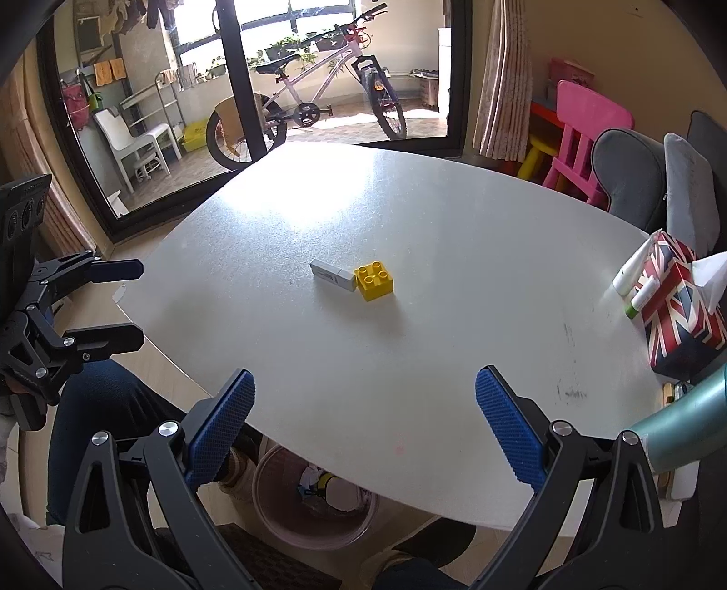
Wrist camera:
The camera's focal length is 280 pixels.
Depth estimate for the yellow toy brick at x=375, y=281, please. A rough figure will do. Answer: 0.28 m
How wide should I open the fingers to get around the yellow toy brick at x=375, y=281? A rough figure will do. Answer: 0.03 m
Tell me how far into the scene the bicycle at x=226, y=148 sits, measured from the camera. A rough figure will do. Answer: 1.38 m
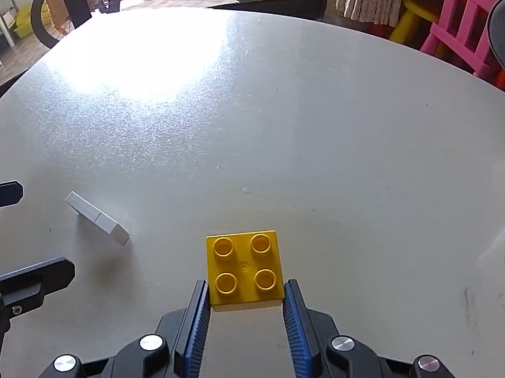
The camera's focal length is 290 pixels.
Depth estimate for the yellow toy brick at x=243, y=262, please. A rough figure will do. Answer: 0.12 m
